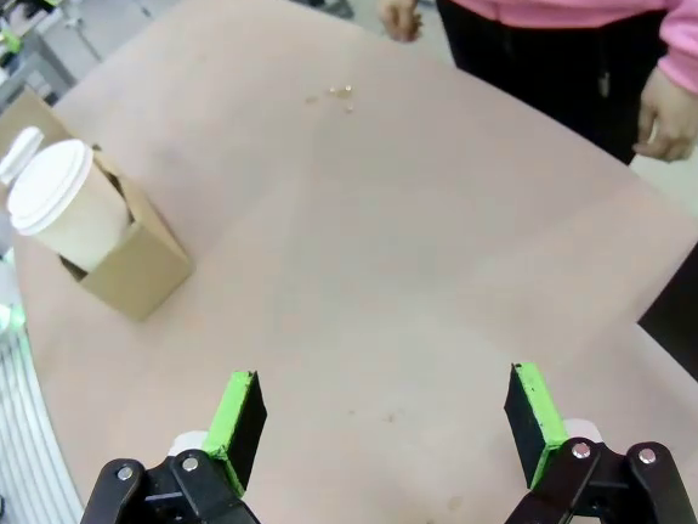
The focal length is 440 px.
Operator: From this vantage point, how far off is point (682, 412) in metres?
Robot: Around 0.244 m.
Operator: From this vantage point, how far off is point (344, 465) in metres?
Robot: Around 0.300 m.
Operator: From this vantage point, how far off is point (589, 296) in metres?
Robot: Around 0.308 m.
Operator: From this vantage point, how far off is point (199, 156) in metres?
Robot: Around 0.506 m.
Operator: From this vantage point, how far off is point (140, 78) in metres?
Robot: Around 0.668 m.
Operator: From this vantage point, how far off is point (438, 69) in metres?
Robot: Around 0.469 m.
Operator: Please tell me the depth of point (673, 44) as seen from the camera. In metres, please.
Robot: 0.272 m from the camera.
